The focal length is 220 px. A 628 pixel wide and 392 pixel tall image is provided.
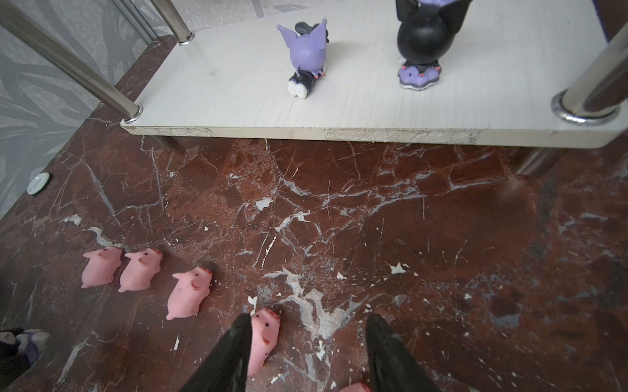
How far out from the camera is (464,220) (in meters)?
0.193

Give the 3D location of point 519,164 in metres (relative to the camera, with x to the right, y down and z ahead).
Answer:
(0.188, -0.028, 0.194)

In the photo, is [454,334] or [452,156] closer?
[454,334]

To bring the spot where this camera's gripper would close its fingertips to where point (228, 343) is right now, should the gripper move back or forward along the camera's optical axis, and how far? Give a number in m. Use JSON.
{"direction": "back", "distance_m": 0.020}

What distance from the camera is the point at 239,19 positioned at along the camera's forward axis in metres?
0.521

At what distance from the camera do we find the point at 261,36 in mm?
303

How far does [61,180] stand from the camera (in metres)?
0.426

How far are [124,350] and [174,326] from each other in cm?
6.3

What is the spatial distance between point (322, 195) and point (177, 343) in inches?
7.99

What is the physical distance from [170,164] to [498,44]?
413mm

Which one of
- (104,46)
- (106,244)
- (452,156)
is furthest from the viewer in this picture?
(104,46)

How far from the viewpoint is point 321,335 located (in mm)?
188

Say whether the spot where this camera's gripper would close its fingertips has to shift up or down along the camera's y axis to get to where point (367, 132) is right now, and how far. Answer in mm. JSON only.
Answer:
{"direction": "up", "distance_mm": 103}

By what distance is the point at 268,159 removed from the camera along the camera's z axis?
0.291 metres

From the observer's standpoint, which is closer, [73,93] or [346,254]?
[346,254]

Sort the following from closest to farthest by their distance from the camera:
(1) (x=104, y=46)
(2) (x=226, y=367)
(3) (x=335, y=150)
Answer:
1. (2) (x=226, y=367)
2. (3) (x=335, y=150)
3. (1) (x=104, y=46)

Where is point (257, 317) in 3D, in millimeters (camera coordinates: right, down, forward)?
(-42, 94, 187)

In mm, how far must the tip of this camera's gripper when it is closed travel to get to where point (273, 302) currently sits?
127

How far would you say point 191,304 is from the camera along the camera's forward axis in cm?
21.5

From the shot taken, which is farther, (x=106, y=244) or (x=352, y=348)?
(x=106, y=244)

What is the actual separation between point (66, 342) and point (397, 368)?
1.259 feet

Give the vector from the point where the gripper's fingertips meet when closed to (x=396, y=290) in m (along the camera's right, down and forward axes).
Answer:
(0.075, 0.022, 0.091)

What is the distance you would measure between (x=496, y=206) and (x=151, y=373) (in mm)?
352

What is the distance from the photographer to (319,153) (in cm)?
27.1

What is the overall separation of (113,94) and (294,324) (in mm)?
343

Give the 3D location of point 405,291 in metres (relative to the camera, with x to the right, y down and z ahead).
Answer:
(0.082, 0.073, 0.184)

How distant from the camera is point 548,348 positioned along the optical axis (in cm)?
14.6
